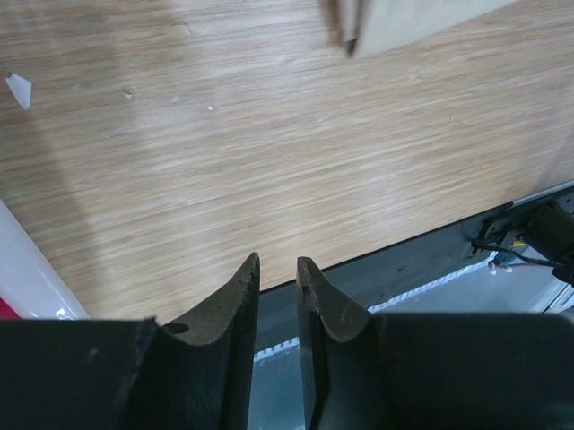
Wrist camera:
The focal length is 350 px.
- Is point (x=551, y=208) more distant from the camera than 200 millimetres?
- Yes.
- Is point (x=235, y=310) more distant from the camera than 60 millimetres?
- Yes.
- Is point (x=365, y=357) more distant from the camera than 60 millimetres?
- No.
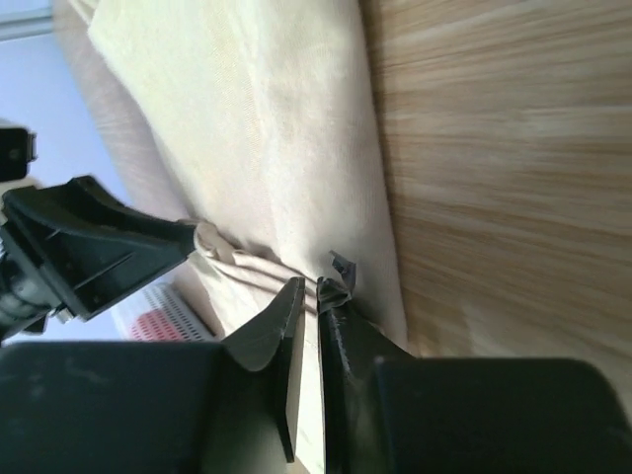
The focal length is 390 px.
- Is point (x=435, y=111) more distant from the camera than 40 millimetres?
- Yes.
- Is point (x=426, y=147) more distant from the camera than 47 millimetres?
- Yes.
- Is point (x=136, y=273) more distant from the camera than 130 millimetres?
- Yes.
